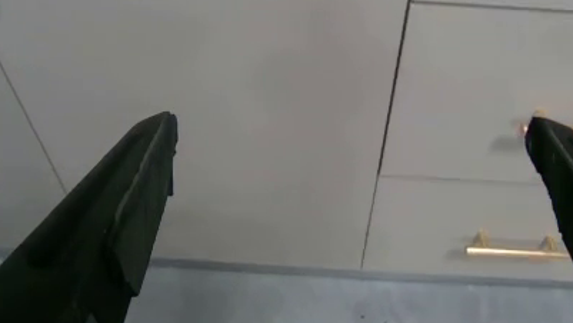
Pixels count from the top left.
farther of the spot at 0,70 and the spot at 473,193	The spot at 473,193
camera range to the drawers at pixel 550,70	16.8 in
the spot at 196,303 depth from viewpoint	28.9 in
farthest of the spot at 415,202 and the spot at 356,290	The spot at 356,290
